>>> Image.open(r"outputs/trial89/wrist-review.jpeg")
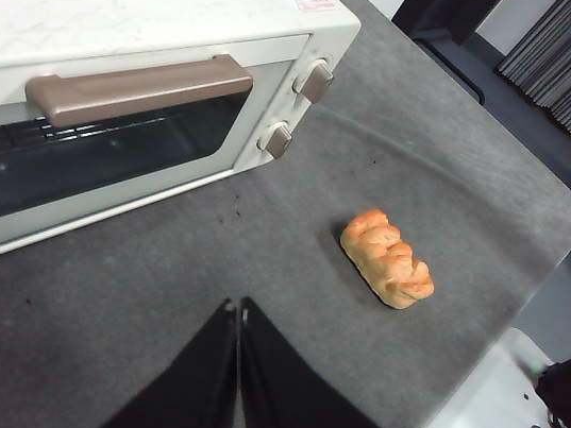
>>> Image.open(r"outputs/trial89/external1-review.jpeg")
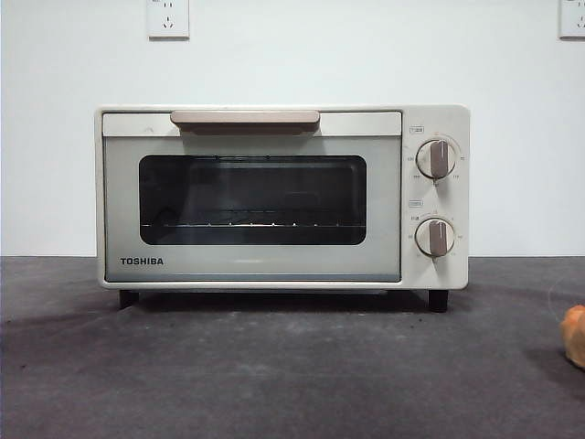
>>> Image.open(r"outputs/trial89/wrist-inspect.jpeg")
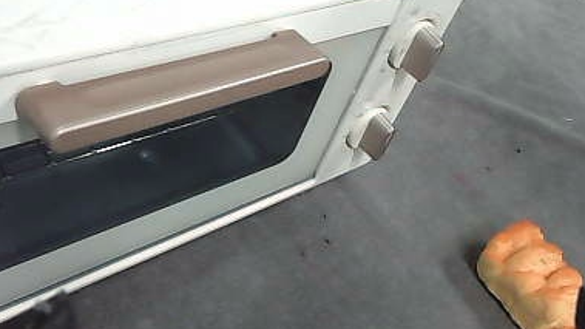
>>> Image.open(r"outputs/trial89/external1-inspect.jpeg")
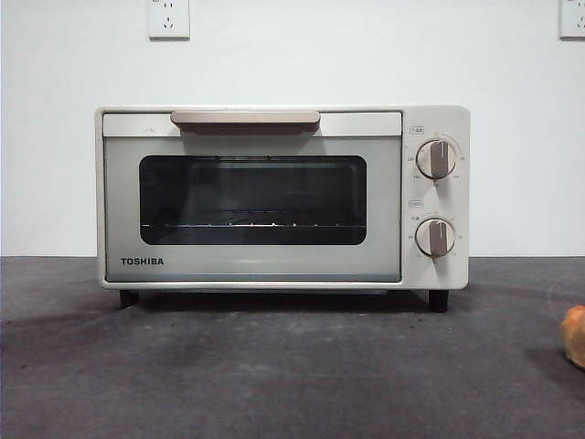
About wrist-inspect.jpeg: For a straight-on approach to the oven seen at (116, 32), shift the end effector eight centimetres to the left and two centimetres up.
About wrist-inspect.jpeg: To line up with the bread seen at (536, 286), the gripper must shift right.
